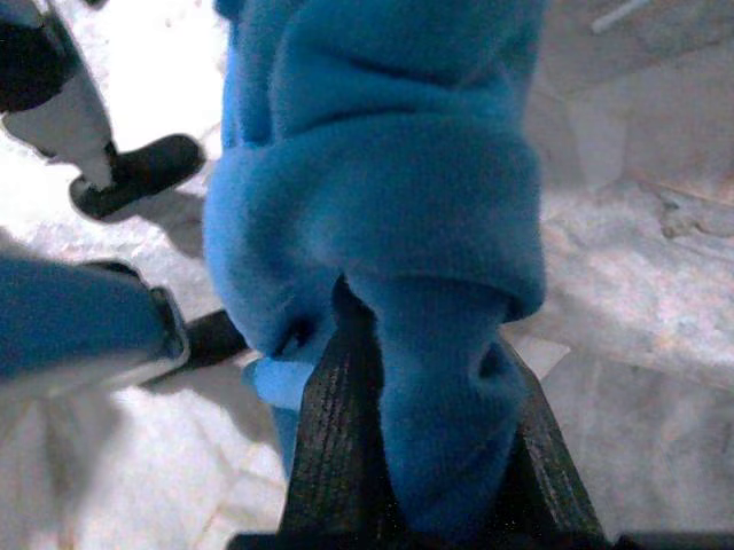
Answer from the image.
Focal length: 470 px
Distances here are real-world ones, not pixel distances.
d(the spot at (595, 415), the spot at (122, 430))	0.689 m
nearer the camera, the spot at (118, 417) or the spot at (485, 370)	the spot at (485, 370)
depth of the spot at (98, 21)	0.714 m
the spot at (595, 415) depth from viewpoint	0.706 m
